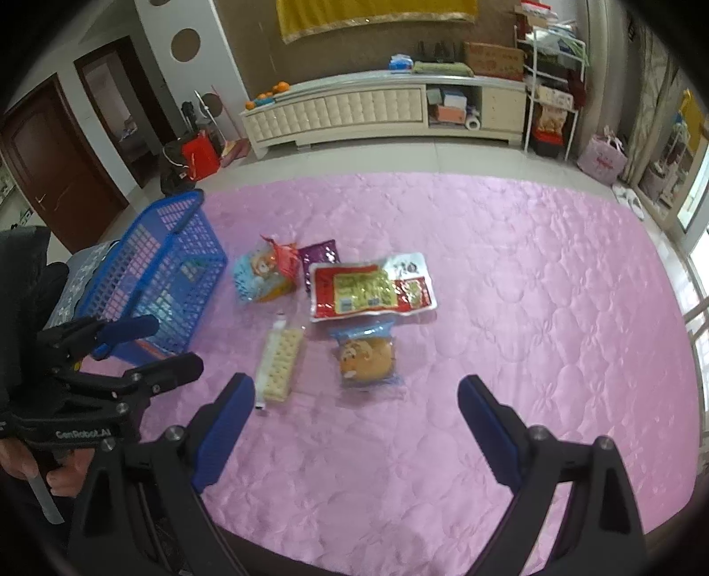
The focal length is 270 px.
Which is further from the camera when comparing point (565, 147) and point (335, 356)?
point (565, 147)

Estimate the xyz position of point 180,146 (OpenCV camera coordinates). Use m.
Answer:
(-1.284, -1.133, 1.445)

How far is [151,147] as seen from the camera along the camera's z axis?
257.1cm

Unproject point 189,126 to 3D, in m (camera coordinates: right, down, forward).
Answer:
(-1.342, -1.414, 1.551)

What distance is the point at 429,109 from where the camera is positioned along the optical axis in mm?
1234

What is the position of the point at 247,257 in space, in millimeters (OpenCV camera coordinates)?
(-149, -60, 351)

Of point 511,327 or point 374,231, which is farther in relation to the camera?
point 374,231

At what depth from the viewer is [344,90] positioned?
1.169 meters

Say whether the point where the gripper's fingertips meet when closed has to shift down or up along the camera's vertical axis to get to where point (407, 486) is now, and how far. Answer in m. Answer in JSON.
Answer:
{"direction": "down", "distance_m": 0.129}

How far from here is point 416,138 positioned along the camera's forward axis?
1398 millimetres

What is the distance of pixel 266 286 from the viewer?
0.324m

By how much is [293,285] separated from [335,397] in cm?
15.3

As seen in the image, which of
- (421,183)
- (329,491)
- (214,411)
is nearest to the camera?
(214,411)

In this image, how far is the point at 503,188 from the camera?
0.390 metres

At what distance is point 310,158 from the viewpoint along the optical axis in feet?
4.784

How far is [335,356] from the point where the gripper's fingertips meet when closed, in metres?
0.159

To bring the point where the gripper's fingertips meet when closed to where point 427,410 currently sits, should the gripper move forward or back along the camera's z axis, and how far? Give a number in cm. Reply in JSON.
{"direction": "forward", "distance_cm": 10.6}

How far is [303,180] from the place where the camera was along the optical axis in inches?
19.64

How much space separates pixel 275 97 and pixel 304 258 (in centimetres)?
151.6

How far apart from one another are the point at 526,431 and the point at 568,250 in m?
0.365

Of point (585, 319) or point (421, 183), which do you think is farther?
point (421, 183)

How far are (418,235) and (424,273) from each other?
73mm

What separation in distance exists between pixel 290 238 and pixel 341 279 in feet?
0.447

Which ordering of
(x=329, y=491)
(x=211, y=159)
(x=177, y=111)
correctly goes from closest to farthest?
(x=329, y=491) → (x=211, y=159) → (x=177, y=111)

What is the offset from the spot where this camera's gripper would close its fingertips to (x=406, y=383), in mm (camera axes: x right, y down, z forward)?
(49, 45, 126)

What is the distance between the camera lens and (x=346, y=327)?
0.993 feet

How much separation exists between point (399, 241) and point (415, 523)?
1.095ft
